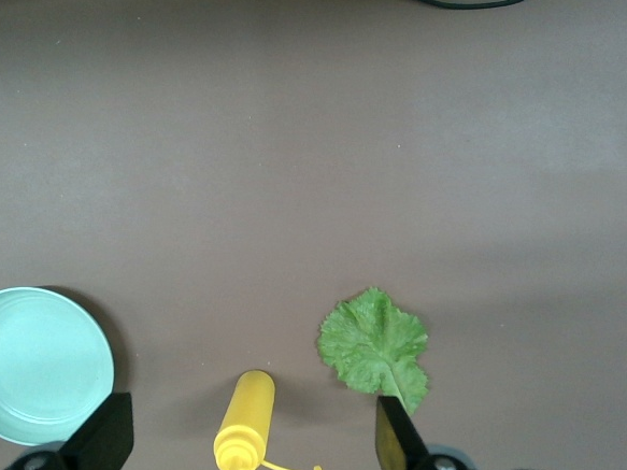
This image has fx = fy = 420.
Question: If this image were rotated 180 degrees, which side of the gripper would the lettuce leaf be on, right or left?
[1] right
[2] left
Answer: 2

Question: Which side of the lettuce leaf, right or left in the image, would need padding to protect it from a sideways knock against the yellow bottle located at x=241, y=440?
[1] left
[2] right
Answer: 1

